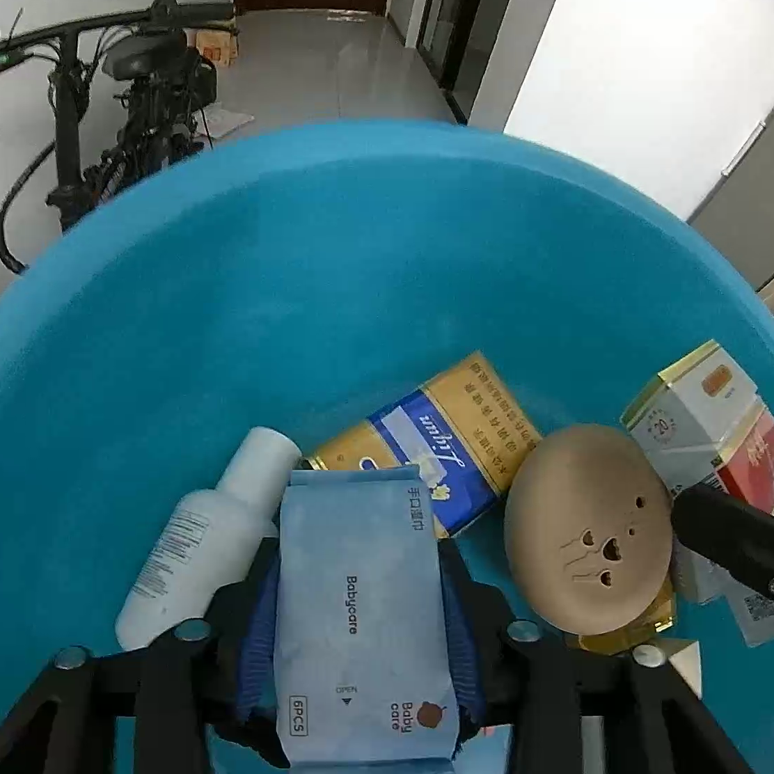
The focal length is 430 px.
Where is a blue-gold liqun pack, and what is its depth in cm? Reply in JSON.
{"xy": [461, 429], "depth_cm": 15.7}
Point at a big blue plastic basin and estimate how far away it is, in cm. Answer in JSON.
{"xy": [287, 281], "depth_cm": 12.1}
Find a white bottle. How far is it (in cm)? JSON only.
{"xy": [206, 548], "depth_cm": 11.7}
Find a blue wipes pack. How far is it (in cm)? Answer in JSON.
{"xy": [368, 711], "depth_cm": 8.6}
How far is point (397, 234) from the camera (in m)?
0.13
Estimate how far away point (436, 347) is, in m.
0.17
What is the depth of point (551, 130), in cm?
98.2
